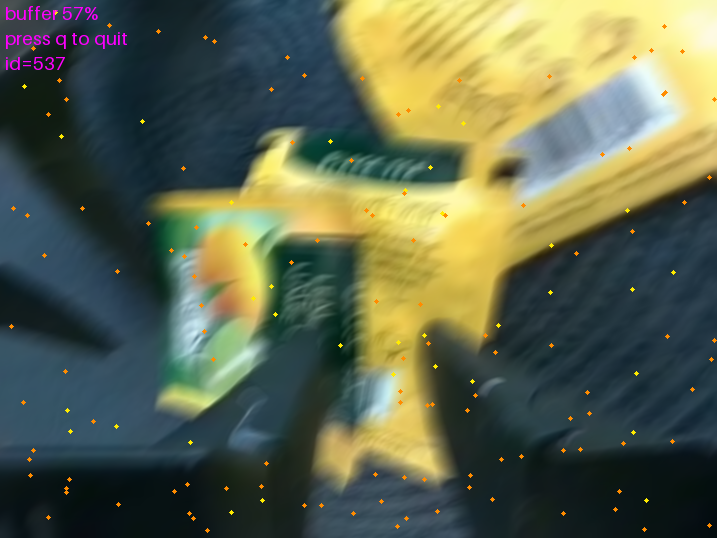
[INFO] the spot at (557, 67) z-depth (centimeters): 9.5
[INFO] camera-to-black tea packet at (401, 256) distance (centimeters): 10.9
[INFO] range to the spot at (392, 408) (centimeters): 11.4
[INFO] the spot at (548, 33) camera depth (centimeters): 9.6
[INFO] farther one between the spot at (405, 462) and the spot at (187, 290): spot at (187, 290)
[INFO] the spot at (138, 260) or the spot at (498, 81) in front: spot at (498, 81)
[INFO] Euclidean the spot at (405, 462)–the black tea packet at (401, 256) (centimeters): 4.8
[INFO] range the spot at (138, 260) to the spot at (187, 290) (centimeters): 1.7
